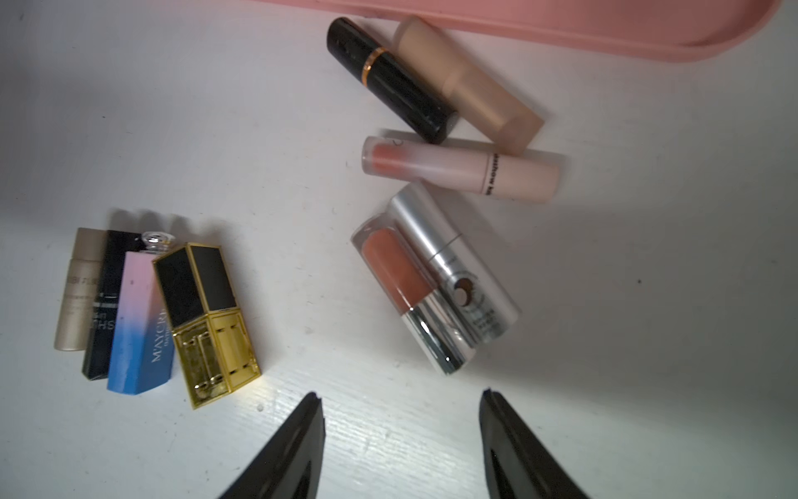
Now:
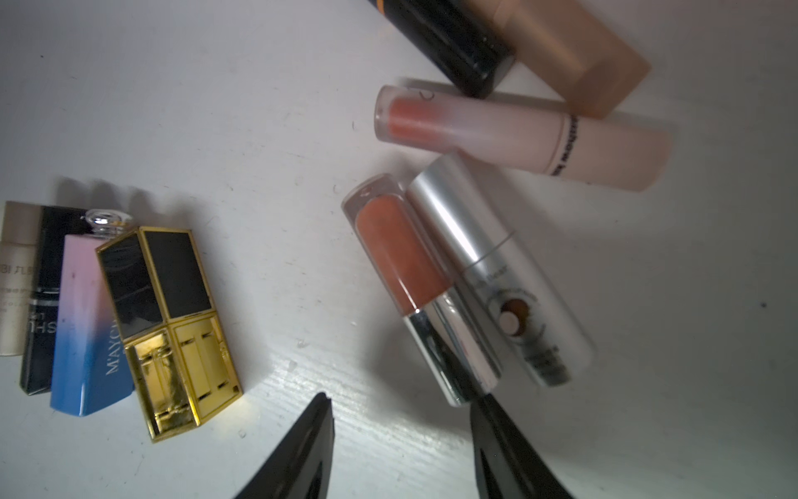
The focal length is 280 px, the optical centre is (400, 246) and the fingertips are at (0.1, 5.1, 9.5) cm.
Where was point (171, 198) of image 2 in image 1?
[205, 222]
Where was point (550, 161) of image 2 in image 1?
[483, 184]
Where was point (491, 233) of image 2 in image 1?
[444, 235]
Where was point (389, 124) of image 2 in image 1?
[373, 162]
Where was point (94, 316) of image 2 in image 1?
[147, 313]
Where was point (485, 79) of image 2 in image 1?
[438, 131]
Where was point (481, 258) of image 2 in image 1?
[438, 252]
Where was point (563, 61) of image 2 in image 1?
[489, 118]
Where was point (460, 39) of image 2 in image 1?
[419, 105]
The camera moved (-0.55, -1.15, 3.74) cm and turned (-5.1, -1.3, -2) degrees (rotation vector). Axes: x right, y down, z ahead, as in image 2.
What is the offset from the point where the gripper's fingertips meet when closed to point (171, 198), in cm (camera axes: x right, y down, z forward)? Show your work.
Match in image 1: (205, 222)
Lens distortion: small
With the camera's turn undone = (205, 222) rotated by (5.1, 1.3, 2) degrees = (213, 191)
Shift in x = 213 − 171 = 42 px
Pixels from centre = 213 − 400 = -187 px
Depth = (focal length × move right − pixels from centre × move ahead) ÷ shift = (280 × (-0.55) − (-187) × 3.74) ÷ 42 = (-154 − (-699.38)) ÷ 42 = 545.38 ÷ 42 = 13.0 cm
Right of the camera = (x − centre x) × depth ÷ focal length = (171 − 400) × 13.0 ÷ 280 = -10.6 cm
Down from the camera = (y − centre y) × depth ÷ focal length = (198 − 246) × 13.0 ÷ 280 = -2.2 cm
Offset = (right, down, depth) − fingertips = (-10.6, -2.2, 13.0) − (0.1, 5.1, 9.5) = (-10.7, -7.3, 3.5) cm
Would the fingertips close on that exact spot? no
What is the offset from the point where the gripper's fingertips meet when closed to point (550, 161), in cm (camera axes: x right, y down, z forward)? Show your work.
Match in image 1: (483, 184)
Lens distortion: small
With the camera's turn undone = (483, 184) rotated by (5.1, 1.3, 2) degrees = (495, 160)
Shift in x = 495 − 550 = -55 px
Pixels from centre = 495 − 400 = 95 px
Depth = (focal length × move right − pixels from centre × move ahead) ÷ shift = (280 × (-0.55) − 95 × 3.74) ÷ (-55) = (-154 − 355.3) ÷ (-55) = -509.3 ÷ (-55) = 9.3 cm
Right of the camera ≈ 4.9 cm
Down from the camera ≈ -2.6 cm
Offset = (right, down, depth) − fingertips = (4.9, -2.6, 9.3) − (0.1, 5.1, 9.5) = (4.8, -7.7, -0.2) cm
Would the fingertips close on that exact spot? no
